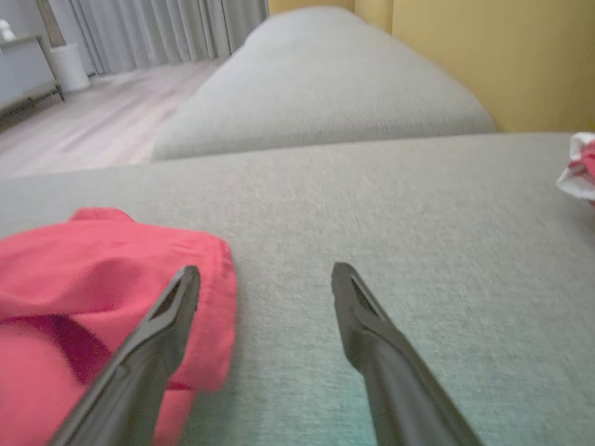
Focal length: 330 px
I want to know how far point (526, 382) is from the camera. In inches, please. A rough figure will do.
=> 5in
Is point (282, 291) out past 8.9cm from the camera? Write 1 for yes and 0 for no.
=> 1
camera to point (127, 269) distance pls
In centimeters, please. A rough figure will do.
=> 12cm
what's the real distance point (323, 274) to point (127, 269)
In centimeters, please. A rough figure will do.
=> 10cm
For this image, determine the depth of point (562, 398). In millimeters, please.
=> 122mm
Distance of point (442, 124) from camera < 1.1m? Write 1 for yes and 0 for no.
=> 1
